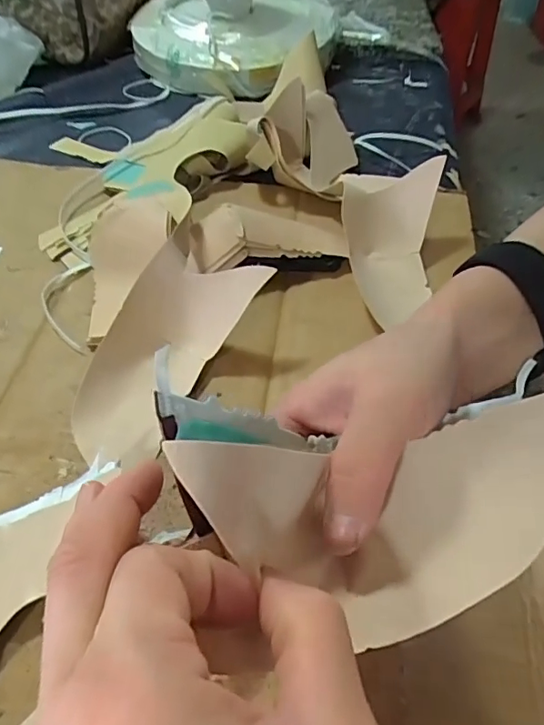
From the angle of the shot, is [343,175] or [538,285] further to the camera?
[343,175]

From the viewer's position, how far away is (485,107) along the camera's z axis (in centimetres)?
198.3

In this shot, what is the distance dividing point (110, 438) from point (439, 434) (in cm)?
18.8

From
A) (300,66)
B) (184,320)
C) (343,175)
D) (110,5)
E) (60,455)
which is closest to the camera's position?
(60,455)

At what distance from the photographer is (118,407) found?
309mm

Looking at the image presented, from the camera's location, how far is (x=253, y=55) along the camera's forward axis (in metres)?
0.547

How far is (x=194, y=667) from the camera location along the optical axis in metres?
0.105

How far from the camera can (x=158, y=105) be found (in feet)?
1.847

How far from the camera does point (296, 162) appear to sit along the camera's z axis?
467 millimetres

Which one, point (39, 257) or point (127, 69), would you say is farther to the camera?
point (127, 69)

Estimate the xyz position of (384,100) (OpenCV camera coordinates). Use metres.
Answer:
(0.125, -0.292, 0.578)

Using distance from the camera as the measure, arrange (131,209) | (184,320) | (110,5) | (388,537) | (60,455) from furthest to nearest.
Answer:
1. (110,5)
2. (131,209)
3. (184,320)
4. (60,455)
5. (388,537)

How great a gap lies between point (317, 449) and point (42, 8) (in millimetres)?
629

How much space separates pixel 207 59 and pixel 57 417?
0.419m

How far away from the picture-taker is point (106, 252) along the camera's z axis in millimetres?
367

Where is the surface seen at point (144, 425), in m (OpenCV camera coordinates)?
(-0.075, 0.037, 0.300)

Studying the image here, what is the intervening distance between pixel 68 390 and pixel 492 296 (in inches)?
9.58

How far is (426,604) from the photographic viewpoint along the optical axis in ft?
0.583

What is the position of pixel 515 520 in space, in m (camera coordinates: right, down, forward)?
(0.087, 0.056, 0.184)

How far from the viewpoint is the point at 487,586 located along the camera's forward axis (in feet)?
0.584

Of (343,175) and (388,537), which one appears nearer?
(388,537)

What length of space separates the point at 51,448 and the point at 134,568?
0.619 ft

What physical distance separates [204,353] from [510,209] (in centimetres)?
164.5
